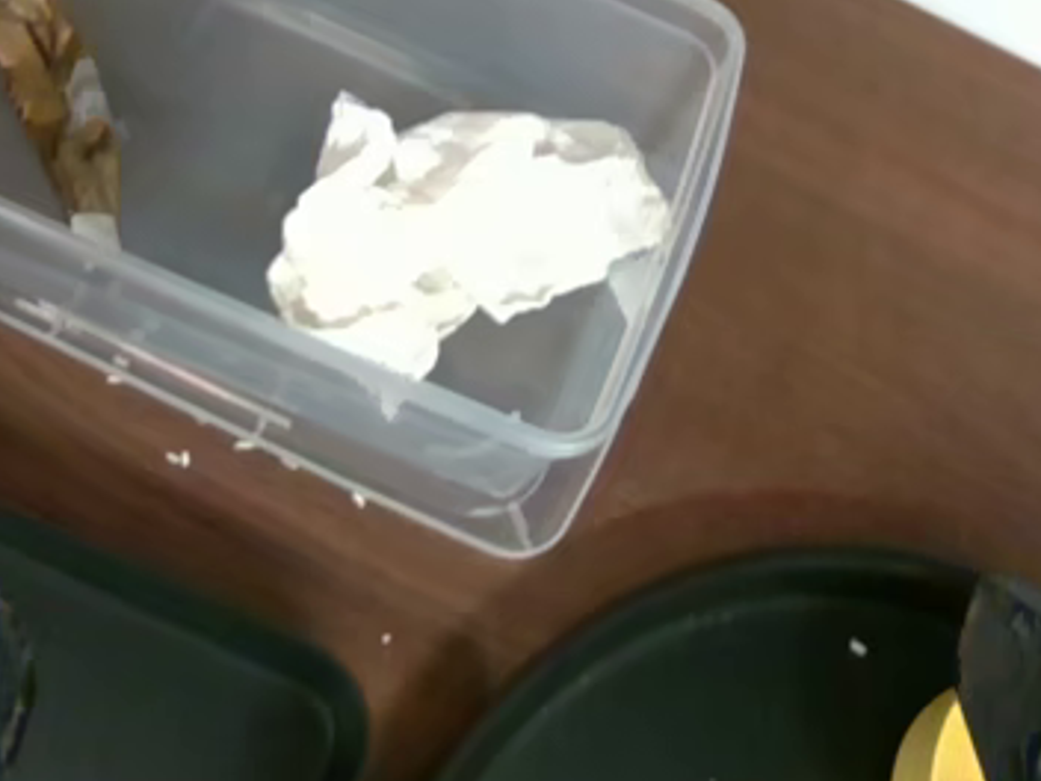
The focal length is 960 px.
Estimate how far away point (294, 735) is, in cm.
31.2
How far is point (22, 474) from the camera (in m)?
0.336
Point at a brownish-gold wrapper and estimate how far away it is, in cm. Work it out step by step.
Pixel: (31, 36)
Opposite edges: (28, 129), (103, 94)
Apparent size = √((103 - 28)² + (129 - 94)²) = 83 px
True size ≈ 3.4 cm
Distance from the camera = focal length × true size / apparent size = 960 × 3.4 / 83 = 39.3 cm
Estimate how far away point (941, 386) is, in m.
0.421
